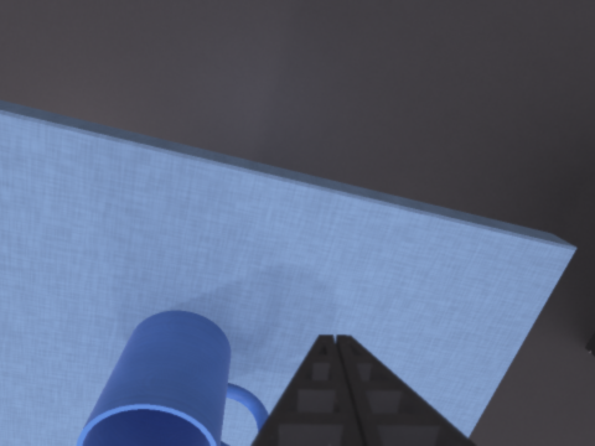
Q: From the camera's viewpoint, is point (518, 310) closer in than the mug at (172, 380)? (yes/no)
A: No
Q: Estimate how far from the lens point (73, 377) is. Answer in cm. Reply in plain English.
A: From the viewpoint of this photo, point (73, 377) is 28.7 cm away.
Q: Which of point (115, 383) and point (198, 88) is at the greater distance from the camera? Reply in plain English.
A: Ranking point (115, 383) and point (198, 88) by depth, the farther comes out as point (198, 88).
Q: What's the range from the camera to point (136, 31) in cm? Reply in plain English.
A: The distance from the camera to point (136, 31) is 83.0 cm.
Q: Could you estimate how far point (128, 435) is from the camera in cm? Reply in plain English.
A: Point (128, 435) has a depth from the camera of 24.8 cm.
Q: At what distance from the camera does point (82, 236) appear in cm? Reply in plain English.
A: Point (82, 236) is at a depth of 24.7 cm.
